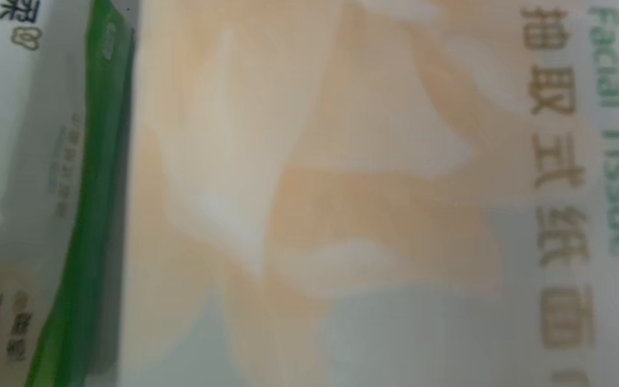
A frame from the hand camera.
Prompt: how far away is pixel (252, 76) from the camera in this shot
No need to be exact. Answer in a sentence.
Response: Judging by eye, pixel (252, 76) is 3 inches from the camera.

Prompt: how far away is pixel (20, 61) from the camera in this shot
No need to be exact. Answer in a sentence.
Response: Judging by eye, pixel (20, 61) is 7 inches from the camera.

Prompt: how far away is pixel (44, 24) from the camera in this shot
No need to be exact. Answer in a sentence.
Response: Judging by eye, pixel (44, 24) is 7 inches from the camera.

